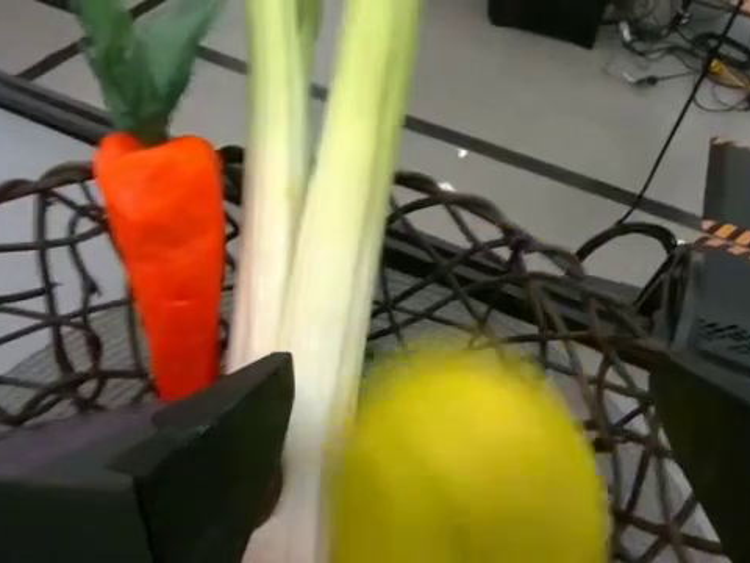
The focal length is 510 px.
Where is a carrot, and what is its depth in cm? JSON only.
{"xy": [158, 172], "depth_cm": 15.1}
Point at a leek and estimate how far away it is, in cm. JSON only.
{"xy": [314, 232], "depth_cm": 15.4}
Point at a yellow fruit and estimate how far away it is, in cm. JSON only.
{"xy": [467, 485], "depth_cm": 13.6}
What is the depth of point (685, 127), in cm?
190.5
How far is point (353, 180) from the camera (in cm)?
15.2
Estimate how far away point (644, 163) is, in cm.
175.6
